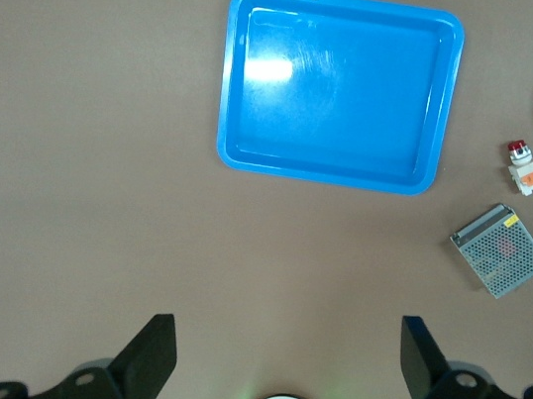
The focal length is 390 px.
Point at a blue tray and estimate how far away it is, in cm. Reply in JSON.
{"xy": [339, 83], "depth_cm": 57.9}
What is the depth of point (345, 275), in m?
0.65
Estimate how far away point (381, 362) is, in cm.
68.1
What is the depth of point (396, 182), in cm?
58.8
